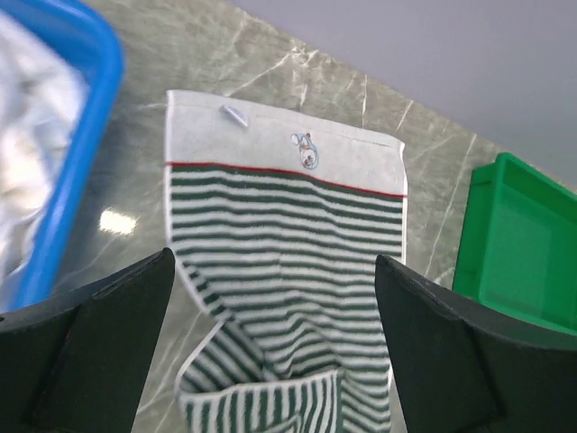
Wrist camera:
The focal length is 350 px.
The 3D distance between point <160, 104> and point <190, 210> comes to 4.9 in.
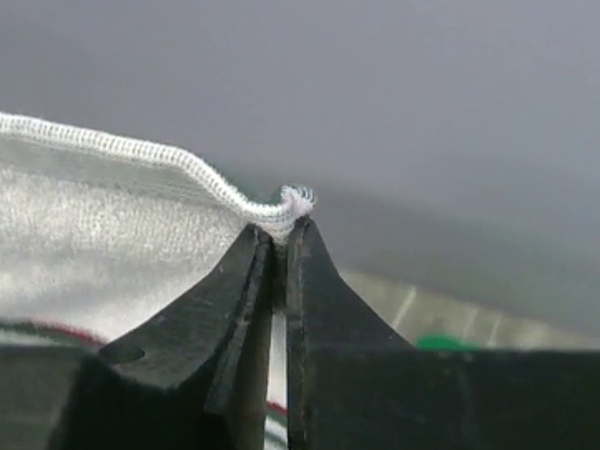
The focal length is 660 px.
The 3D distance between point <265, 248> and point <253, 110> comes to 8.2 in.
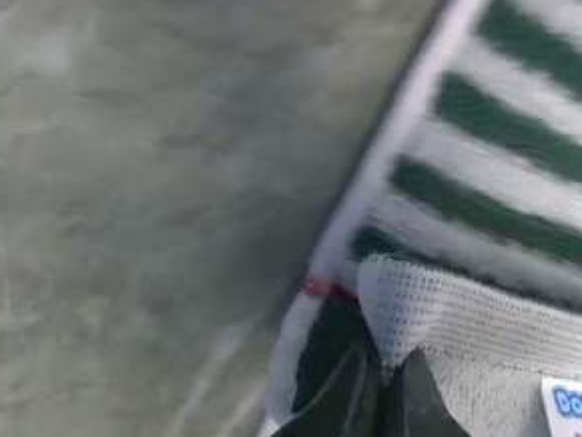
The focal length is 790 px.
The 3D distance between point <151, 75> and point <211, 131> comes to 0.6 in.
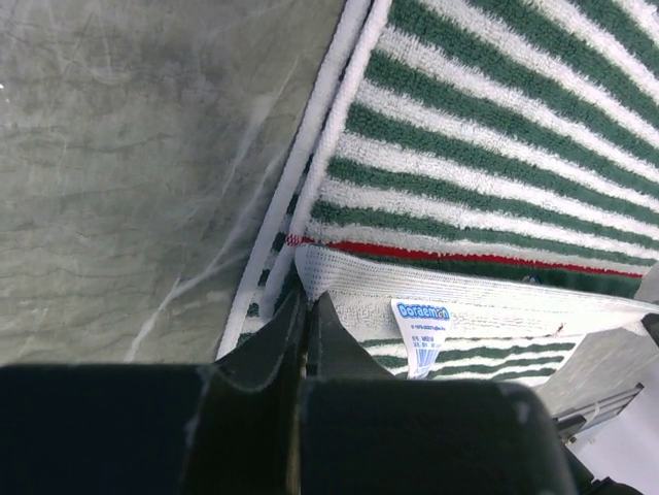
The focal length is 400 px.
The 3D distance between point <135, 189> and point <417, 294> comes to 4.8 in.
